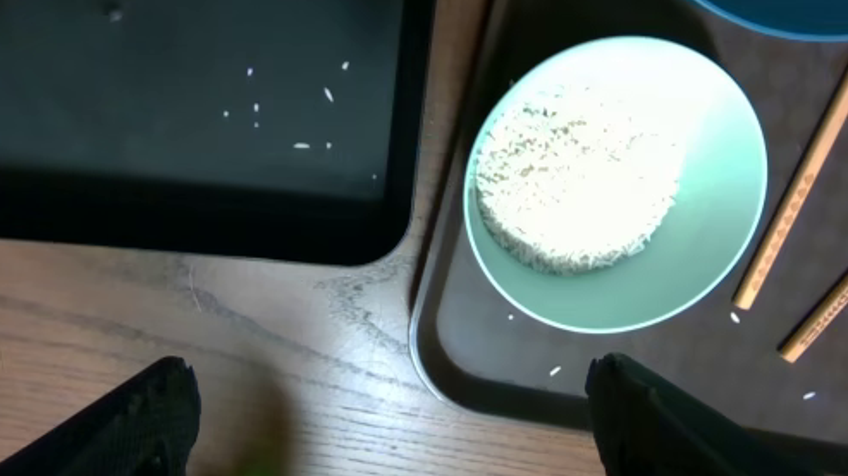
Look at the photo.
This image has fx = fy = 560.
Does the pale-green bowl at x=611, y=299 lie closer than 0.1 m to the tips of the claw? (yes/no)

no

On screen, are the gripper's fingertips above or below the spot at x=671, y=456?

above

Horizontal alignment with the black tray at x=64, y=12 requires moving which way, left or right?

left

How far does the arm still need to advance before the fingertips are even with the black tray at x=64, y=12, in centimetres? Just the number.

17.5

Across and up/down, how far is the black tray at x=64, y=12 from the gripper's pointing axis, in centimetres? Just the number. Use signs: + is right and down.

[-13.8, -3.5]

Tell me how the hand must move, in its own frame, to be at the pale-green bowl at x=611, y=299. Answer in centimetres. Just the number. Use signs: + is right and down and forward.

[9.9, 8.1, 12.9]

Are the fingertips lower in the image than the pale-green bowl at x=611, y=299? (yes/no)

yes

